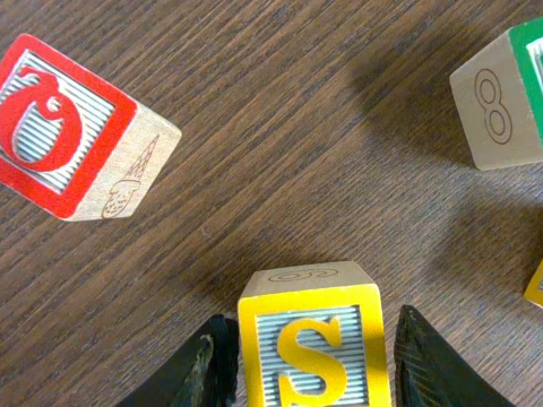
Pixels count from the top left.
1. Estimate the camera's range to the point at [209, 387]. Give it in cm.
Estimated at 7.8 cm.
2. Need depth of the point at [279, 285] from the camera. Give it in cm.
8.6 cm from the camera.
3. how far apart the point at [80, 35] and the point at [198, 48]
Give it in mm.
Close to 35 mm.
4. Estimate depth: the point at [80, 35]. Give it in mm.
113 mm.
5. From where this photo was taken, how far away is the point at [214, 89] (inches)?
4.3 in.
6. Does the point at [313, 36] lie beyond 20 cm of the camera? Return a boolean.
false
